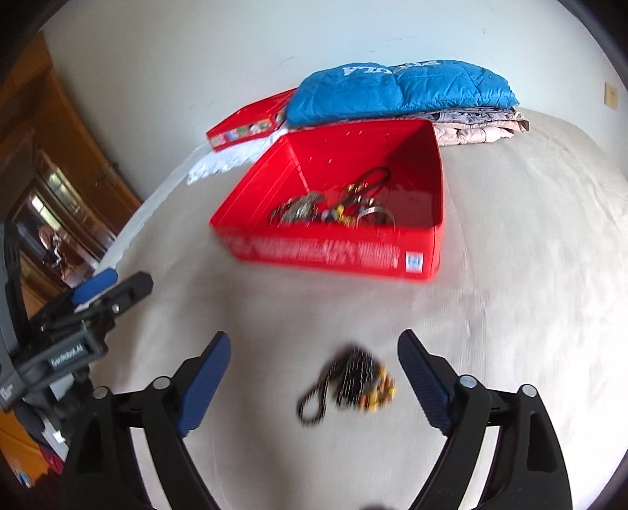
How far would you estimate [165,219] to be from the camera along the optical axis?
491 millimetres

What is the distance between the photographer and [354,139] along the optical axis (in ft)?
1.114

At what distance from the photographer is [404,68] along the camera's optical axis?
336mm

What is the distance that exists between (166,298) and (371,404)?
1.016ft

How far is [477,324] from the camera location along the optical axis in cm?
16.4

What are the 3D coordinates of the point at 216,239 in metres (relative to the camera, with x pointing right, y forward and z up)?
(-0.151, 0.353, 0.043)

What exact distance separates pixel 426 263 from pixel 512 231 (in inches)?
5.27

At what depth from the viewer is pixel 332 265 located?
23.5 cm

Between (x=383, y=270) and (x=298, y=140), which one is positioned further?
(x=298, y=140)

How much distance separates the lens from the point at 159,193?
665mm

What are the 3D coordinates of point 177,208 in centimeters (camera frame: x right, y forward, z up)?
(-32.7, 50.3, 14.1)

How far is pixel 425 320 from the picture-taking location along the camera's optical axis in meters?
0.184

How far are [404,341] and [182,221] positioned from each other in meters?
0.481

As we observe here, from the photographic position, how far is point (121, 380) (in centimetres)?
24.4

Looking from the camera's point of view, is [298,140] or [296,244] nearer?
[296,244]

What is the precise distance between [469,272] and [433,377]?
16.4cm

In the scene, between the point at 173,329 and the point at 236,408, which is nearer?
the point at 236,408

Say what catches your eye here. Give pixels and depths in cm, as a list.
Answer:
- box (334,251): 21.7 cm
